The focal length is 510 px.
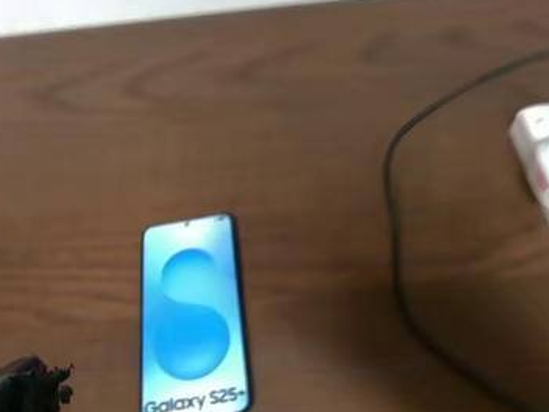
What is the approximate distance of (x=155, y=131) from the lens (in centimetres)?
48.3

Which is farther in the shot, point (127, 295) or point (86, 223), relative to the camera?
point (86, 223)

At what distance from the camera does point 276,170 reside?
44.5cm

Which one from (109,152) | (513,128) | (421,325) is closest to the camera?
(421,325)

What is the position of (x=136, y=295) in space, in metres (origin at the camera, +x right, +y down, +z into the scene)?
(-0.105, 0.069, 0.392)

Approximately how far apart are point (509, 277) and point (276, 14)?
36.8 cm

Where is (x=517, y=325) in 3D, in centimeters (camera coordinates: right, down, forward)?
(17.3, 8.5, 34.9)

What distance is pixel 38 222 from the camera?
439 mm

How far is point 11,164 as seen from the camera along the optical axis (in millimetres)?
478

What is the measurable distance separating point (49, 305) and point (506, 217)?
14.39 inches

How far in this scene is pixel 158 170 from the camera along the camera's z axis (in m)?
0.46

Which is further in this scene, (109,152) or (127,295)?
(109,152)

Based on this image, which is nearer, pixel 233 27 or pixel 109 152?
pixel 109 152

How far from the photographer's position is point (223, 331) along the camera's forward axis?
0.36 metres

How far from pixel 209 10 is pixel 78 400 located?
40.9 centimetres

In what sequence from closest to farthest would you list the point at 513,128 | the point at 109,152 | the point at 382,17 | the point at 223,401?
1. the point at 223,401
2. the point at 513,128
3. the point at 109,152
4. the point at 382,17

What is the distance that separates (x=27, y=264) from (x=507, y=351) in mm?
374

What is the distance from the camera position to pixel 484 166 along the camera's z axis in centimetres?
42.6

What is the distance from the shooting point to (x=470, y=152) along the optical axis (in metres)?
0.44

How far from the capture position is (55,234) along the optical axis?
1.412 feet

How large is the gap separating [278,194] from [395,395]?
186 mm

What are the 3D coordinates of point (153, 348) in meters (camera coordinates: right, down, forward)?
(-0.085, 0.101, 0.359)

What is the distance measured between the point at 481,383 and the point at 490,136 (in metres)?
0.22
